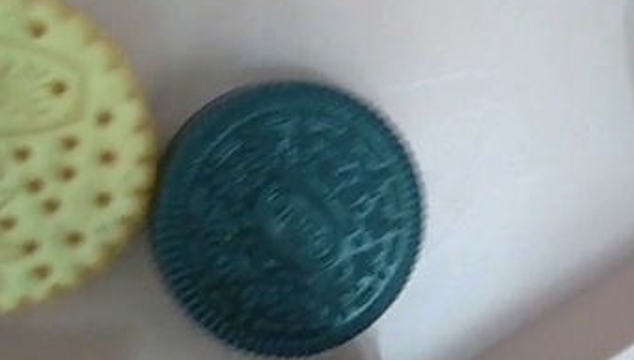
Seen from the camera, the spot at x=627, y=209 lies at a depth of 15.9 cm.
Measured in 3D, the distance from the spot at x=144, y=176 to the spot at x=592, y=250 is 9.0 cm.
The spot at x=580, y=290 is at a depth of 16.0 cm.
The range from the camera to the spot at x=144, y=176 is 12.2 cm.
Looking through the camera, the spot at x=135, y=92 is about 12.1 cm away.
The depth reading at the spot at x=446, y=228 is 15.1 cm.
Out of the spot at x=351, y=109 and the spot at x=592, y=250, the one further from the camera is the spot at x=592, y=250.
